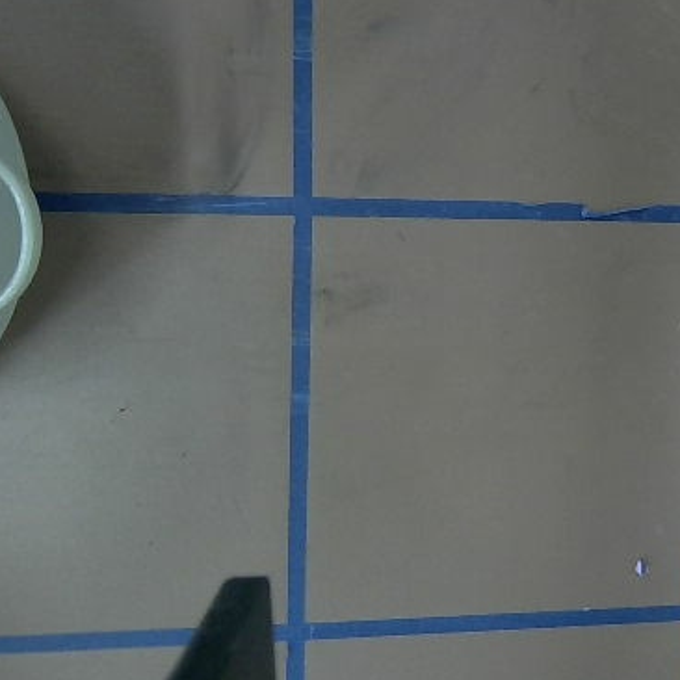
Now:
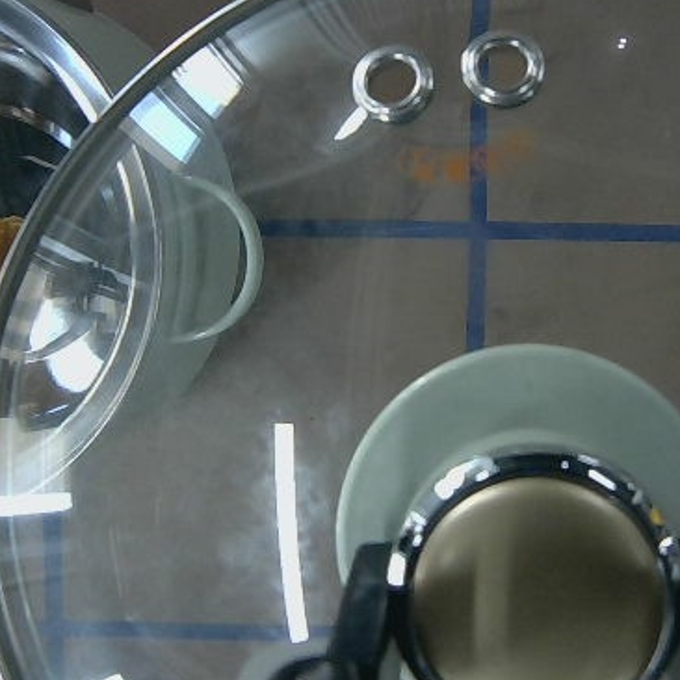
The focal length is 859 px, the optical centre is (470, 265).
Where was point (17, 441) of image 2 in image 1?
out of view
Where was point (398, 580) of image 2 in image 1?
moved
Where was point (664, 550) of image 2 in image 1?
moved
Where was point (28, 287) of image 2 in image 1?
out of view
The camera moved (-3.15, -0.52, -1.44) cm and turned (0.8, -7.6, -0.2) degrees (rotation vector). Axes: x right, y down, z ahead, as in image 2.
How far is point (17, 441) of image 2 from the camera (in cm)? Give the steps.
In image 1: out of view, so can't triangulate
Estimated depth ≈ 19.2 cm
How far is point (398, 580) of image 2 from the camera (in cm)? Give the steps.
In image 1: it moved, so can't triangulate
Estimated depth ≈ 13.4 cm
